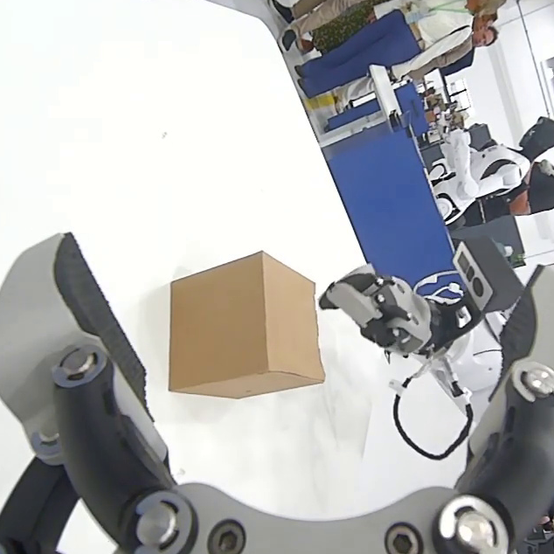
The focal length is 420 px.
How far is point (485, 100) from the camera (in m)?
6.340
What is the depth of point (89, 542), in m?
0.202
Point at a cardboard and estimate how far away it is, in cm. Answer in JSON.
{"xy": [245, 318], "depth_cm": 27.6}
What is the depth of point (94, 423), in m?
0.068
